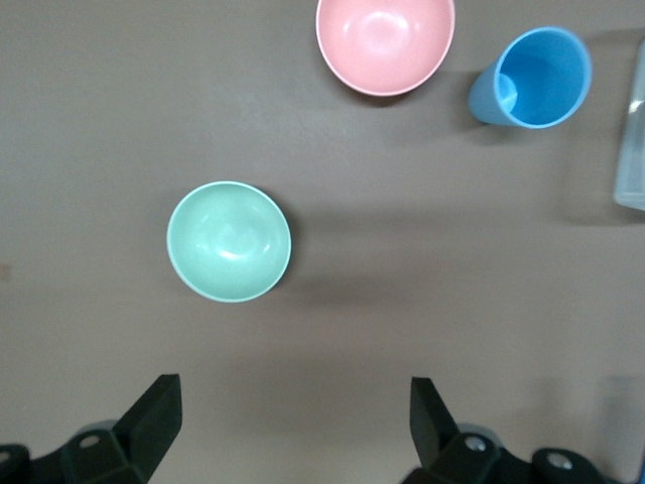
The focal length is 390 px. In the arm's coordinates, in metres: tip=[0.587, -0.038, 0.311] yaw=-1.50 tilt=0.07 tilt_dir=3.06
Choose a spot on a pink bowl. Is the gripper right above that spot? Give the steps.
Pink bowl: pixel (384, 45)
Where the gripper would land: (316, 243)
Offset right in the image ≈ 0.079 m
Offset up in the image ≈ 0.221 m
Image right, in the arm's axes = (cos(yaw), sin(yaw)) = (cos(-1.50), sin(-1.50)) = (0.071, -0.997)
Image up, in the arm's axes = (-sin(yaw), cos(yaw)) = (0.997, 0.071)
Move = offset right * image right + offset up * image up = 0.079 * (0.071, -0.997) + 0.221 * (0.997, 0.071) = (0.226, -0.063) m
New position = tip + move = (0.587, -0.038) + (0.226, -0.063) = (0.813, -0.101) m
Distance to move = sqrt(0.226^2 + (-0.063)^2) = 0.235 m
Lined up (within 0.02 m)? 0.235 >= 0.02, so no
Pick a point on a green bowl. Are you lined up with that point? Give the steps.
Green bowl: pixel (229, 236)
Where the gripper would land: (316, 243)
Offset right in the image ≈ -0.105 m
Offset up in the image ≈ 0.011 m
Image right, in the arm's axes = (cos(yaw), sin(yaw)) = (cos(-1.50), sin(-1.50)) = (0.071, -0.997)
Image up, in the arm's axes = (-sin(yaw), cos(yaw)) = (0.997, 0.071)
Move = offset right * image right + offset up * image up = -0.105 * (0.071, -0.997) + 0.011 * (0.997, 0.071) = (0.004, 0.105) m
New position = tip + move = (0.587, -0.038) + (0.004, 0.105) = (0.591, 0.067) m
Distance to move = sqrt(0.004^2 + 0.105^2) = 0.105 m
Lined up (within 0.02 m)? 0.105 >= 0.02, so no
